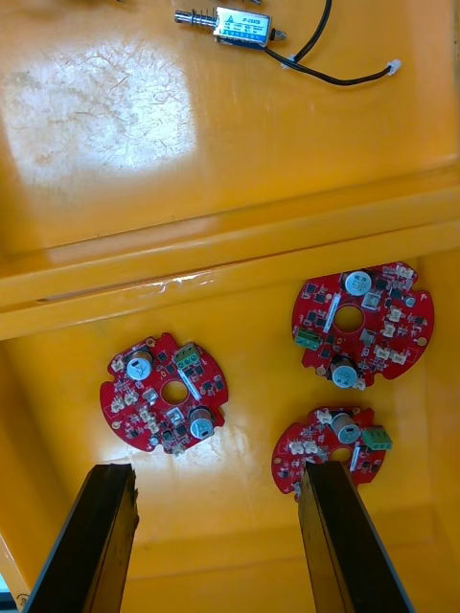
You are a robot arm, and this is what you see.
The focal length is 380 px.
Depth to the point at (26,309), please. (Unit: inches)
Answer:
7.9
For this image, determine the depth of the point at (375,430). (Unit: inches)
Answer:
11.1
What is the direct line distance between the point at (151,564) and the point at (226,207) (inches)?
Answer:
12.6
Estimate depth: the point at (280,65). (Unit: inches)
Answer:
8.6
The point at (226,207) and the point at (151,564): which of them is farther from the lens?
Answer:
point at (151,564)
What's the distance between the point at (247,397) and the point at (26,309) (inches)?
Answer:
6.5
